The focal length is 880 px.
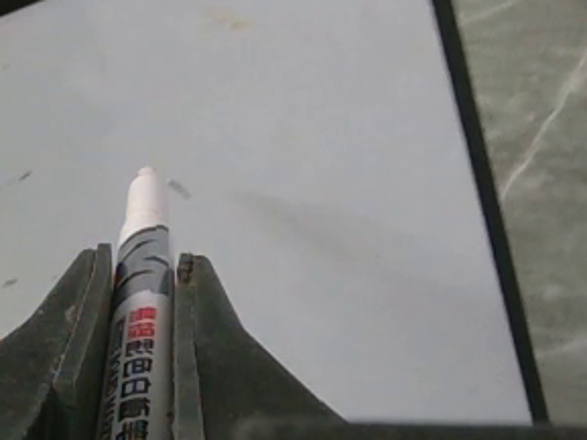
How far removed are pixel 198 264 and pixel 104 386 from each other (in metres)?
0.036

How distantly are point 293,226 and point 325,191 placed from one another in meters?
0.012

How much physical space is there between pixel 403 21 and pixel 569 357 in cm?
24.9

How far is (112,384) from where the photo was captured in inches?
4.23

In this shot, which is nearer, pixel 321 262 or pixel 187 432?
pixel 187 432

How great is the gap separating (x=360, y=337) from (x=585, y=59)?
309mm

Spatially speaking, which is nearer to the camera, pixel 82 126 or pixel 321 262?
pixel 82 126

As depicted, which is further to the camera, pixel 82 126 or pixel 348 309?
pixel 348 309

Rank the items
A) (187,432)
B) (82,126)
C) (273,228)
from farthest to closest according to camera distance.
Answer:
1. (273,228)
2. (82,126)
3. (187,432)

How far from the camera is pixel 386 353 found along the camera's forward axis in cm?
25.6

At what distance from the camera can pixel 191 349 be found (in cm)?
10.2

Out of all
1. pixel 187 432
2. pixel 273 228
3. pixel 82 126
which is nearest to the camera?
pixel 187 432

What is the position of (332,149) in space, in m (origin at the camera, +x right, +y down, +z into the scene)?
(0.009, -0.018, 0.229)

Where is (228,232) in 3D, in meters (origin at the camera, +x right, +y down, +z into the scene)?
(-0.018, 0.003, 0.230)

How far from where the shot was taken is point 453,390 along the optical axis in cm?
26.5

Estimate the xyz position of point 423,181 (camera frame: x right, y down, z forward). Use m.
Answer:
(0.033, -0.010, 0.236)

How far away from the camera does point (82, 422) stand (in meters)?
0.093

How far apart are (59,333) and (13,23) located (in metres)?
0.117

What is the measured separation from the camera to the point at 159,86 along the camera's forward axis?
21.3cm

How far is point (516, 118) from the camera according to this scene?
483 mm

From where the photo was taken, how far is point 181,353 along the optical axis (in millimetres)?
101

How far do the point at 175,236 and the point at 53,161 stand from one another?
3.7cm

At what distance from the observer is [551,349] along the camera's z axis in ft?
1.385
